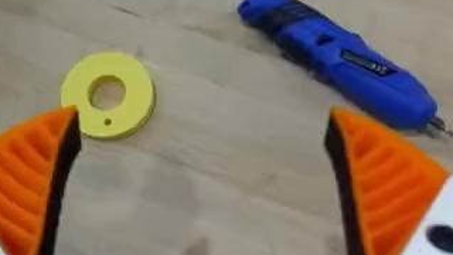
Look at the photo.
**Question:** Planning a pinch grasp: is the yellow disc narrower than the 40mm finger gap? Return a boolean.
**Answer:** false

